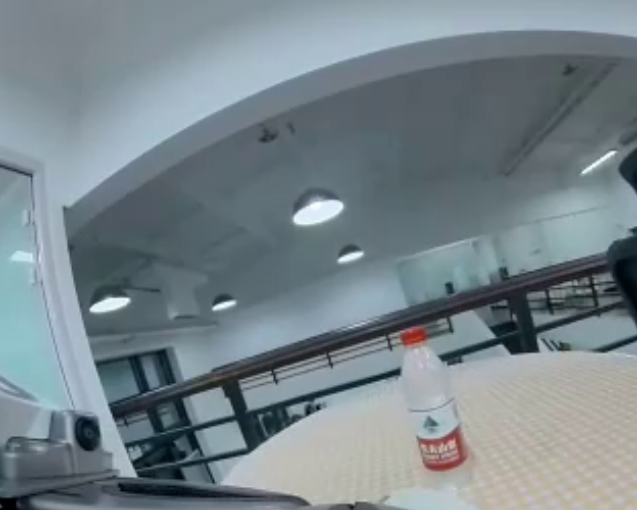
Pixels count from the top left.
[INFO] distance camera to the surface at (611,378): 16.2 inches
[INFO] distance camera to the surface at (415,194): 207.6 inches
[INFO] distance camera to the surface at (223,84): 58.8 inches
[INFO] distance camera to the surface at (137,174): 64.1 inches
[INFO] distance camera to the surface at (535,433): 13.7 inches
